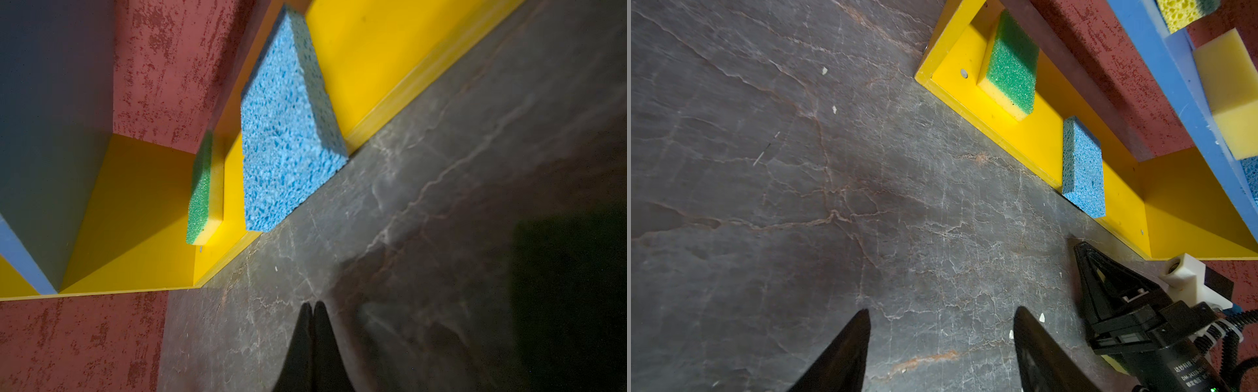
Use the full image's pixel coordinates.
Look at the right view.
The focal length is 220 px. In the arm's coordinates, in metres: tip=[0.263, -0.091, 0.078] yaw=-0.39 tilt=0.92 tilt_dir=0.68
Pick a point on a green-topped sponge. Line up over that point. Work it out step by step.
Green-topped sponge: at (1012, 66)
Going straight down, the gripper lands at: (883, 302)
Offset right in the picture ≈ 0.117 m
Offset up in the picture ≈ 0.222 m
Picture right, in the arm's axes = (cos(yaw), sin(yaw)) = (cos(-0.39), sin(-0.39)) = (0.925, -0.380)
Picture up, in the arm's axes = (-sin(yaw), cos(yaw)) = (0.380, 0.925)
Move = offset right × picture right + offset up × picture up = 0.117 × (0.925, -0.380) + 0.222 × (0.380, 0.925) = (0.193, 0.161) m
Target = tip + move = (0.263, -0.091) + (0.193, 0.161) = (0.456, 0.070) m
Length of the move = √(0.193² + 0.161²) = 0.251 m
Lined up before the move (within 0.02 m)? 0.251 ≥ 0.02, so no
